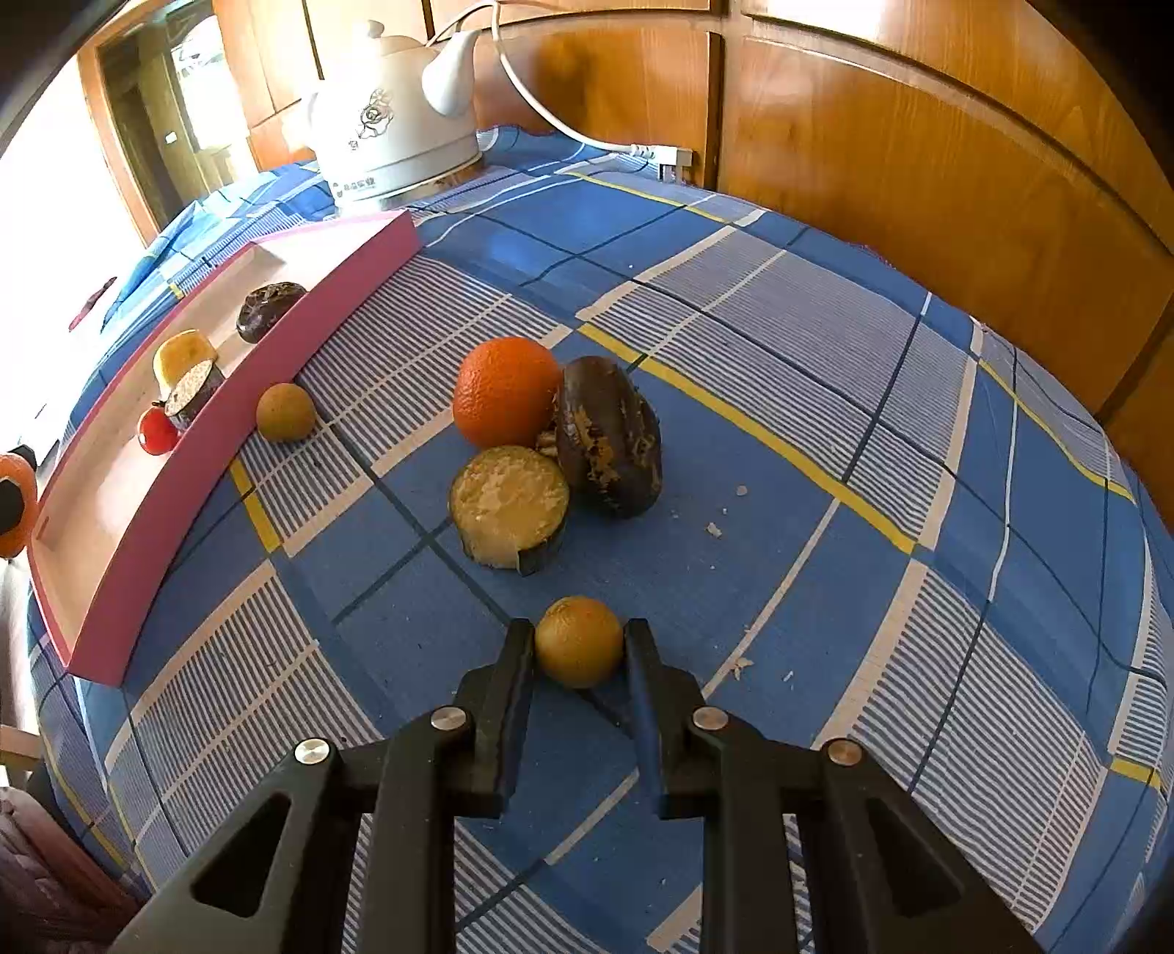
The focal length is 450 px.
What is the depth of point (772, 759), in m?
0.066
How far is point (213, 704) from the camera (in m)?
0.109
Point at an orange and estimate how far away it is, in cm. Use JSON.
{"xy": [507, 382], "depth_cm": 13.2}
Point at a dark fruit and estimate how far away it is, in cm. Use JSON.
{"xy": [605, 428], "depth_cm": 11.4}
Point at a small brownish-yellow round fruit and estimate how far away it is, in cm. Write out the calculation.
Position in the image: (577, 637)
Edge pixels: (579, 596), (579, 688)
Apparent size = 688 - 596 = 92 px
Physical size ≈ 2.4 cm
Depth = focal length * physical size / apparent size = 450 * 2.4 / 92 = 11.7 cm
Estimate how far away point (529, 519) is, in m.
0.120
